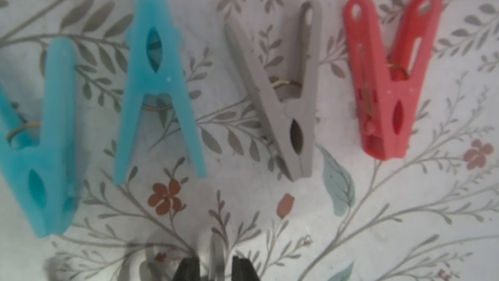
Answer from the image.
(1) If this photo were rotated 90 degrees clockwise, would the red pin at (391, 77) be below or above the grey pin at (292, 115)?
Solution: below
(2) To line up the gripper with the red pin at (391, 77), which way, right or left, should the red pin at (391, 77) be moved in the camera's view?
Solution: left
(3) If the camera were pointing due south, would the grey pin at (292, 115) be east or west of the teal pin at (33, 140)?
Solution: west
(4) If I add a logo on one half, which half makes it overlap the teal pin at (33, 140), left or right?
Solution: left
